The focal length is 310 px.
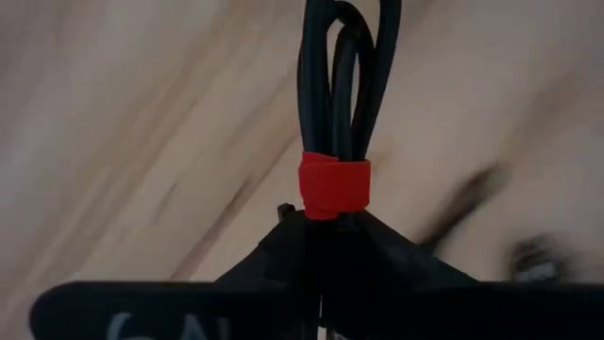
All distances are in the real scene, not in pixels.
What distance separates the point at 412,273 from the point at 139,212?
0.689 feet

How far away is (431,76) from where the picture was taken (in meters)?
0.233

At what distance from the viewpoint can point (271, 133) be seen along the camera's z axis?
0.224 meters

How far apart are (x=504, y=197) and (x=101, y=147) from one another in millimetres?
308

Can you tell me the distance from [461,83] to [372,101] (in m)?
0.174

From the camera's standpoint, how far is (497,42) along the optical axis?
9.30 inches

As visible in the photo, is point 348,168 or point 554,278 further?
point 554,278

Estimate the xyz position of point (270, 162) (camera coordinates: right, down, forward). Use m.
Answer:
(-0.025, -0.008, 0.225)

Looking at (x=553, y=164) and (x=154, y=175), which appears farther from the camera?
(x=553, y=164)

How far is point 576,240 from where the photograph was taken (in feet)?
0.822

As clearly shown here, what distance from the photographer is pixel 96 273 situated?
0.715 feet

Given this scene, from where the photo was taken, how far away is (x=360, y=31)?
99 mm

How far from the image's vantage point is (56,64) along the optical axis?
20.9cm

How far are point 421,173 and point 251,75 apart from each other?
14.8cm

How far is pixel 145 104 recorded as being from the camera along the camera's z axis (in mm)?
215

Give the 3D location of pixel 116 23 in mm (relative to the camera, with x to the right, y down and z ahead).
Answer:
(-131, -105, 211)

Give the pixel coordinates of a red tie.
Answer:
(334, 185)

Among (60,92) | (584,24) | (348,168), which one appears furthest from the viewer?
(584,24)
